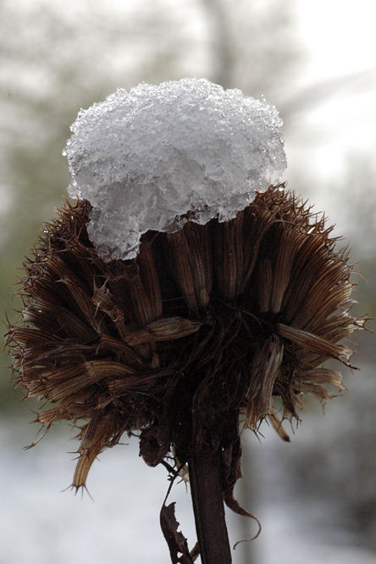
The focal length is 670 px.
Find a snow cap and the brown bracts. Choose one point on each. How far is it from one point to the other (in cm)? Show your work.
Snow cap: pixel (170, 158), depth ≈ 7.5 cm
Brown bracts: pixel (185, 330), depth ≈ 7.7 cm
Difference in the image plane ≈ 1.9 cm
Depth difference = 7.7 - 7.5 = 0.2 cm
Straight-line distance = √(difference in the image plane² + depth difference²) = √(1.9² + 0.2²) = 1.9 cm
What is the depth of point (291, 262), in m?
0.082
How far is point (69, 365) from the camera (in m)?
0.082
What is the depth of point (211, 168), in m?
0.075
